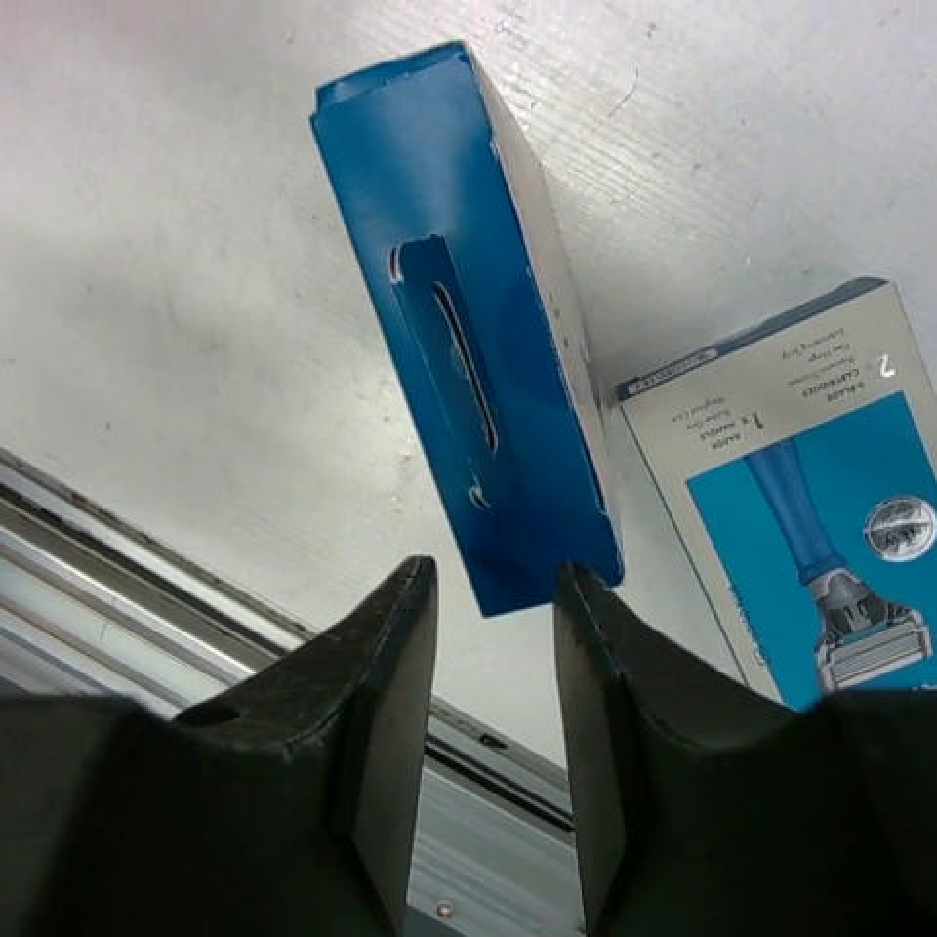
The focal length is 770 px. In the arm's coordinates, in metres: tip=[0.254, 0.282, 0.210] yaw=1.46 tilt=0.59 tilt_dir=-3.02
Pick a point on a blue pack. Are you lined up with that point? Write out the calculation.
Blue pack: pixel (432, 166)
Spot straight below the gripper: (493, 533)
Error right in the image ≈ -0.012 m
Error up in the image ≈ 0.073 m
Image right, in the arm's axes = (cos(yaw), sin(yaw)) = (cos(1.46), sin(1.46)) = (0.111, 0.994)
Image up, in the arm's axes = (-sin(yaw), cos(yaw)) = (-0.994, 0.111)
Move = error right · image right + error up · image up = -0.012 · (0.111, 0.994) + 0.073 · (-0.994, 0.111) = (-0.074, -0.004) m
New position = tip + move = (0.254, 0.282) + (-0.074, -0.004) = (0.180, 0.278) m
Distance to move = √((-0.074)² + (-0.004)²) = 0.074 m
Lined up (within 0.02 m)? 0.074 ≥ 0.02, so no
